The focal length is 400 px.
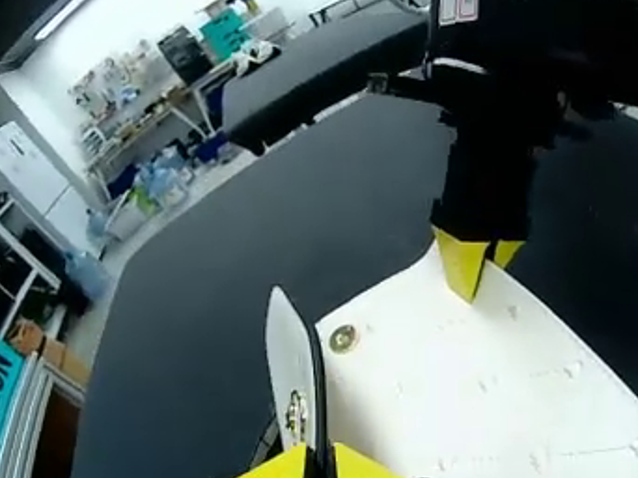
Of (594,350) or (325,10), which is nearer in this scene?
(594,350)

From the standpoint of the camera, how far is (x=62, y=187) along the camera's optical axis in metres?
3.825

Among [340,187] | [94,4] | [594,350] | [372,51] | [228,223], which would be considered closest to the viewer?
[594,350]

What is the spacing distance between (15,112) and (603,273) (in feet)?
17.305

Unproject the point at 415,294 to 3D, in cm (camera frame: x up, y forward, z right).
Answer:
(-3.1, 22.6, 5.7)

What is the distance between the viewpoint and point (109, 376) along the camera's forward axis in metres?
0.435

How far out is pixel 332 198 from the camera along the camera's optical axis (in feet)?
1.496

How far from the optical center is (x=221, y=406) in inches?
11.79

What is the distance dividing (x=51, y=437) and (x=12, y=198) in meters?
3.391

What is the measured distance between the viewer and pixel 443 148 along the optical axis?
0.423m

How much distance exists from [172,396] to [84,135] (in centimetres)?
500.5

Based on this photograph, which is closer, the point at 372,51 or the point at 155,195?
the point at 372,51

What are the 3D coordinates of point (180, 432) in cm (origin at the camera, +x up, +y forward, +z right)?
(-16.3, 29.7, -12.2)

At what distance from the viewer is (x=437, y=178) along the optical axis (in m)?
0.384

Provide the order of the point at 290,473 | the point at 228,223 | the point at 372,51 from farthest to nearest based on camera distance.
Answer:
the point at 372,51 > the point at 228,223 > the point at 290,473

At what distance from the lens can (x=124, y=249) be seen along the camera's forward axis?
3.635 metres

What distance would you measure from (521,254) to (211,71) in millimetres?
4323

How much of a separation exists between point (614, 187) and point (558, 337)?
19.1 centimetres

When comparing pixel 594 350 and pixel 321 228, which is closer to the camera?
pixel 594 350

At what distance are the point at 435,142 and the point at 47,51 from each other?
17.511 ft

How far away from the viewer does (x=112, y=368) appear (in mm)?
443

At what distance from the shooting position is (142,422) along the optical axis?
0.332m

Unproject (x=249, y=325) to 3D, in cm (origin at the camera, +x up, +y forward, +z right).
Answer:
(-8.0, 36.1, -6.6)
